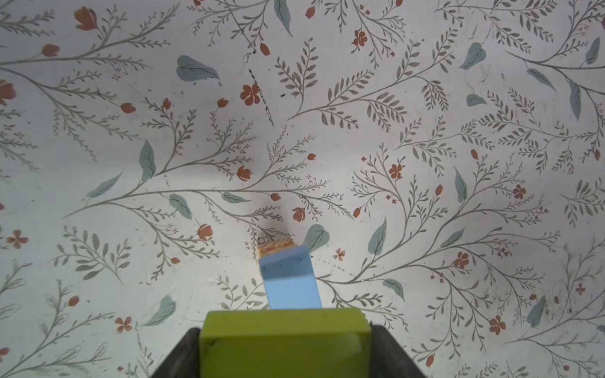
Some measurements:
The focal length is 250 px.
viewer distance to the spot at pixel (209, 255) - 20.0cm
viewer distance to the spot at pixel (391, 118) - 23.7cm
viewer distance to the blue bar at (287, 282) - 14.0cm
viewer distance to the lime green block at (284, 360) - 8.4cm
